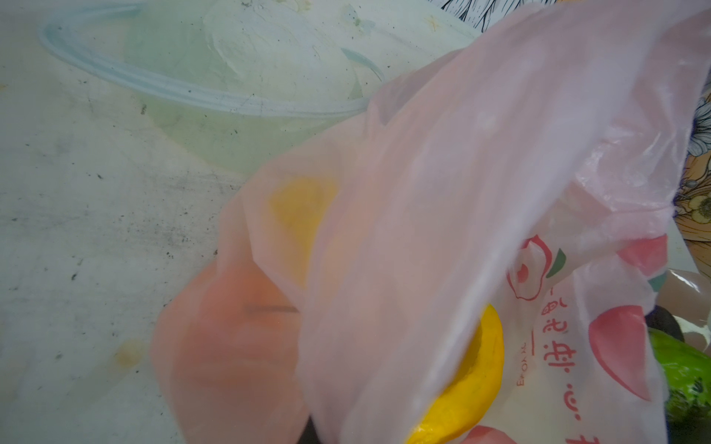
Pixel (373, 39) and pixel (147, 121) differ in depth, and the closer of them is pixel (147, 121).
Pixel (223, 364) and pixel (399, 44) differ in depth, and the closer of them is pixel (223, 364).
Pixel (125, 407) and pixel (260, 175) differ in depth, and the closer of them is pixel (125, 407).
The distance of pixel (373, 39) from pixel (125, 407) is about 36.6 cm.
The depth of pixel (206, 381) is 13.5 cm.
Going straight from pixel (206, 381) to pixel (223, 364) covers 1.0 cm.
